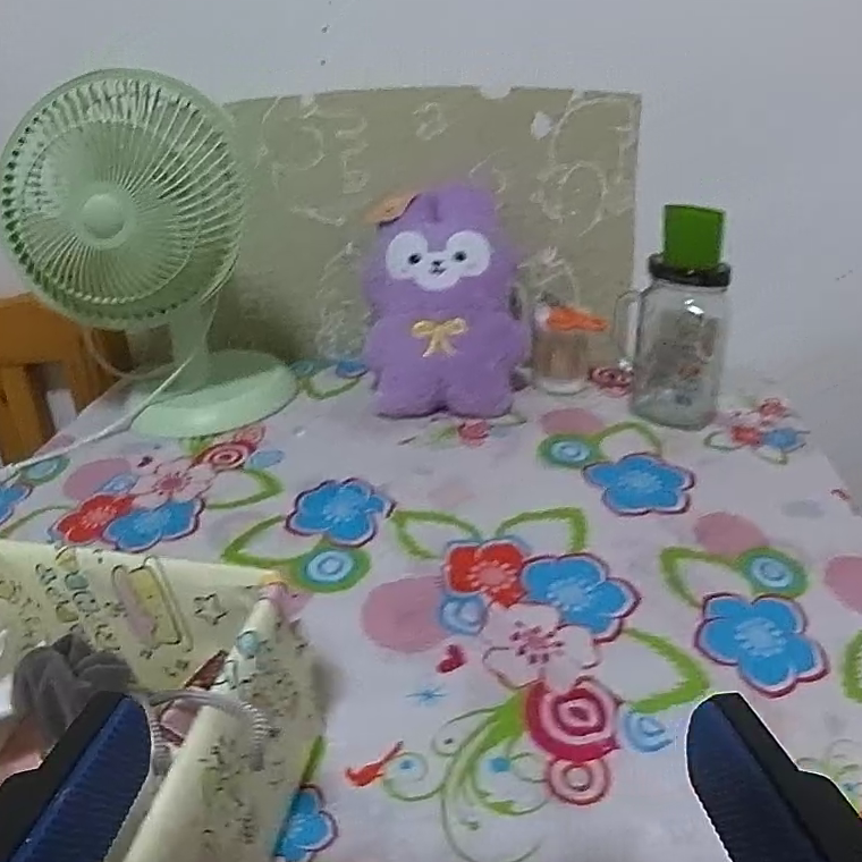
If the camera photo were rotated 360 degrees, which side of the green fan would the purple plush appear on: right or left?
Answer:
Right
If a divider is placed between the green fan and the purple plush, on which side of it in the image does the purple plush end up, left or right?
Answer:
Right
